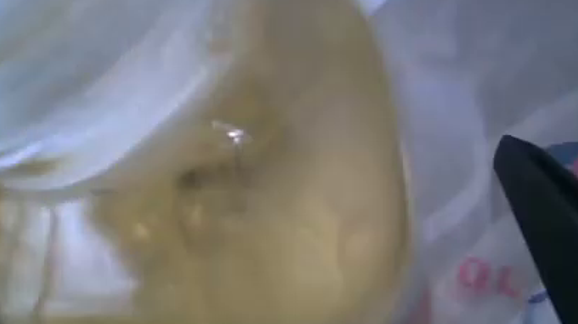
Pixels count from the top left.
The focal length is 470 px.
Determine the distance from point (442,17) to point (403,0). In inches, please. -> 0.6
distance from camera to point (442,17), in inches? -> 7.0
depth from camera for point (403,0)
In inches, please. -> 7.1
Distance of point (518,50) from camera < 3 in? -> No.
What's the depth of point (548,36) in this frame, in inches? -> 6.7
